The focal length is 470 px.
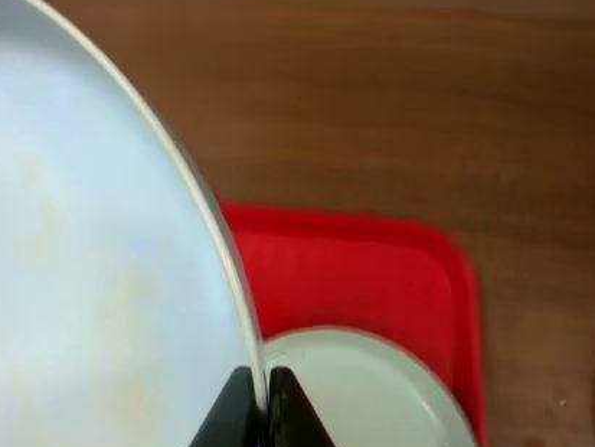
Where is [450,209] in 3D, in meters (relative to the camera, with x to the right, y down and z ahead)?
(0.120, -0.011, 0.380)

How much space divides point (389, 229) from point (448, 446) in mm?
149

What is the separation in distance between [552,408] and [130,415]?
1.047 ft

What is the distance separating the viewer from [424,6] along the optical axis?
45.6 cm

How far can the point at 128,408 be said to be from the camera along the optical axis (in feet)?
0.35

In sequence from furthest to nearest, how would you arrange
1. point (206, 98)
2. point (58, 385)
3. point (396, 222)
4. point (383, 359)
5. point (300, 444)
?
point (206, 98) → point (396, 222) → point (383, 359) → point (58, 385) → point (300, 444)

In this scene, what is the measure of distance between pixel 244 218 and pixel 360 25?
22.6 cm

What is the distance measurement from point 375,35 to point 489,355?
29.4 centimetres

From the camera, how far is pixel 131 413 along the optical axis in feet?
0.35

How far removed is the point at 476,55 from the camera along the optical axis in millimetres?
438

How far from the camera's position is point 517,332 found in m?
0.35

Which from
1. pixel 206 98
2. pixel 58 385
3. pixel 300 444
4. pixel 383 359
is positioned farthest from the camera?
pixel 206 98

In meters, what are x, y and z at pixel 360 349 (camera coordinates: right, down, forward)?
(0.042, 0.084, 0.319)

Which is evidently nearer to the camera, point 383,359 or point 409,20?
point 383,359

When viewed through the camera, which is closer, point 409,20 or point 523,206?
point 523,206

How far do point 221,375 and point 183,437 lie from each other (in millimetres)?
21

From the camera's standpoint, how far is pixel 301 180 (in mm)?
383

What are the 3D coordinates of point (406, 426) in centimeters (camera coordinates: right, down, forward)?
(7.0, 13.1, 31.1)

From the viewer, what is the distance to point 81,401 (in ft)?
0.36

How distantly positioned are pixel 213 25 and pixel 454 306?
0.33 m

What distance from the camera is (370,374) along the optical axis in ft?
1.03

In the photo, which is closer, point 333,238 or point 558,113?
point 333,238

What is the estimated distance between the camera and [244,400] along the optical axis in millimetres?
76
